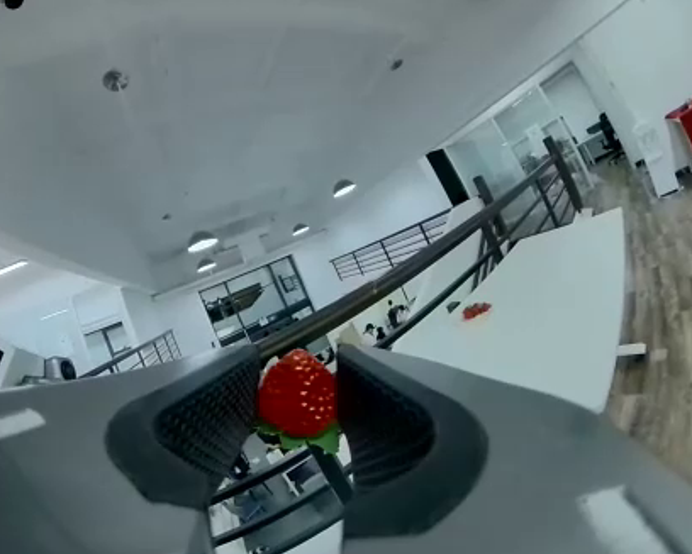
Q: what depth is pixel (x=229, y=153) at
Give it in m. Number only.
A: 3.35
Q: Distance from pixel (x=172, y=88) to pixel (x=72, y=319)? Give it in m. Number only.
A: 4.71
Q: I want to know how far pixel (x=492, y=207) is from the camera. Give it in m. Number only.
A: 1.53
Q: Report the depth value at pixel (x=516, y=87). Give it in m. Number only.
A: 2.85
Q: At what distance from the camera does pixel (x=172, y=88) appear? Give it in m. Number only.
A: 1.79
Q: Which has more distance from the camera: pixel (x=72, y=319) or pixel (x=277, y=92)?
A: pixel (x=72, y=319)
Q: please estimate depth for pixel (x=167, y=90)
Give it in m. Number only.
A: 1.77
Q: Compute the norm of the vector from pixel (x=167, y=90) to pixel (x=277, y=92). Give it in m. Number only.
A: 1.43
